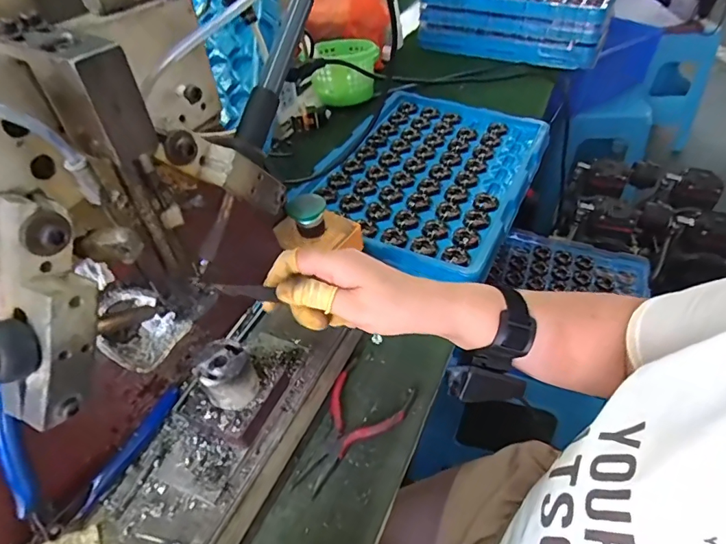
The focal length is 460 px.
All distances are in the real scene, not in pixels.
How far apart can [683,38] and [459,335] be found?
1.935 meters

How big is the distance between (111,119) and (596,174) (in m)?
1.036

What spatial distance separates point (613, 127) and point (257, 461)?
1484mm

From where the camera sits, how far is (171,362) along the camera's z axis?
14.66 inches

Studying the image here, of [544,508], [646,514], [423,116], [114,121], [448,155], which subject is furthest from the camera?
[423,116]

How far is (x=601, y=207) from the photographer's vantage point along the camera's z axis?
0.898 meters

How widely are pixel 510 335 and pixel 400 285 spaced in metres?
0.100

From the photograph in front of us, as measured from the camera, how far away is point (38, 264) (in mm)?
193

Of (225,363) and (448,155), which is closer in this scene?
(225,363)

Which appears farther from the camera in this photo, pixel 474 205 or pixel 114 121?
pixel 474 205

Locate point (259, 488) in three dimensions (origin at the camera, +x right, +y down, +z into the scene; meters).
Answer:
(-0.073, 0.156, 0.338)

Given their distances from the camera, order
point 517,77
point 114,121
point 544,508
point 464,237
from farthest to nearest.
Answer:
point 517,77
point 464,237
point 544,508
point 114,121

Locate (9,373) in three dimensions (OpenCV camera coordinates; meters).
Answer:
(-0.131, 0.038, 0.184)

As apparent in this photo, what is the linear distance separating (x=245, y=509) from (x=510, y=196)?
45.1 cm

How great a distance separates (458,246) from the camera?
528 millimetres

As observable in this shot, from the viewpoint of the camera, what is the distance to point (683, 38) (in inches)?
63.45

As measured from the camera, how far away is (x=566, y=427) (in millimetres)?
643

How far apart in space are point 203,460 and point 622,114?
1.532 m

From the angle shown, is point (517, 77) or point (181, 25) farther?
point (517, 77)

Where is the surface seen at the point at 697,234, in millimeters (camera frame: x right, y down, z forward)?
(659, -74, 840)

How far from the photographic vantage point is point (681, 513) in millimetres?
219

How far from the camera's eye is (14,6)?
19.8cm

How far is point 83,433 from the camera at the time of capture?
12.98 inches
